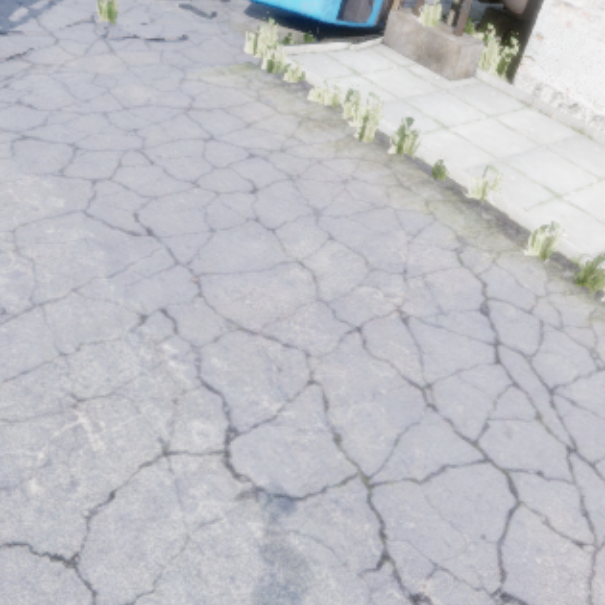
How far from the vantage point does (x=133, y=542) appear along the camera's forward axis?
12.5 feet

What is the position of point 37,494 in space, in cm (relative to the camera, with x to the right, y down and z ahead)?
(-174, 126, 396)

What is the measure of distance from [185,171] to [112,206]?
1.09 meters

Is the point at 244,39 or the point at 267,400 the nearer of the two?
the point at 267,400

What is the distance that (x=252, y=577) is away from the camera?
3784mm

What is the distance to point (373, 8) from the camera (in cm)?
1093

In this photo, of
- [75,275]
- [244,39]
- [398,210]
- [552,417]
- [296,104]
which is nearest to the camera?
[552,417]

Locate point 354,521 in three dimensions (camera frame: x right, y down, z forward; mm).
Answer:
(345, 1489, 4174)

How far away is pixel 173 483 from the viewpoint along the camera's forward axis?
13.7ft

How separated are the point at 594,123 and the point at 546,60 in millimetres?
1287

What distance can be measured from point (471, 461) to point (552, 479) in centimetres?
61

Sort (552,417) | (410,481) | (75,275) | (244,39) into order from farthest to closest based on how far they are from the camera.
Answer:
(244,39), (75,275), (552,417), (410,481)

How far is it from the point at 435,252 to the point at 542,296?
118 cm

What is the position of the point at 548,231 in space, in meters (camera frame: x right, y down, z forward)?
(2.68, -0.77, 6.84)

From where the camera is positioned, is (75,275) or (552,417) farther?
(75,275)

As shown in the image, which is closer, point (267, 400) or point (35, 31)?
point (267, 400)

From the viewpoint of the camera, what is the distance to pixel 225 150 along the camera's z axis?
7.67 metres

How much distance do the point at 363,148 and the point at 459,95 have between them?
9.45 ft

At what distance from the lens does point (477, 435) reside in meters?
4.90

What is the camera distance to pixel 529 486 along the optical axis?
4608mm

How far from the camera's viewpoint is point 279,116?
8601mm

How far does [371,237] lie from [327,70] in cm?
460

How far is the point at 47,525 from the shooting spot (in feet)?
12.5
